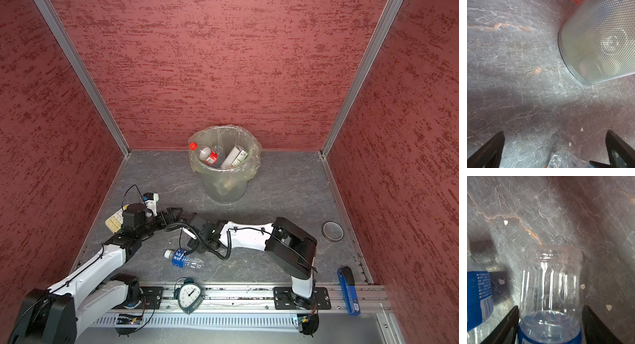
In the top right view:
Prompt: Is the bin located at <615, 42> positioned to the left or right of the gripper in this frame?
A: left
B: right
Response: B

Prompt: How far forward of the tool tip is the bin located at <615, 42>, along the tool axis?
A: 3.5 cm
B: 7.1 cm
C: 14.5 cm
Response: C

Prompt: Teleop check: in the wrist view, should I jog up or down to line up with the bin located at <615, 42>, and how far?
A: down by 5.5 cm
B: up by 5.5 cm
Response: B

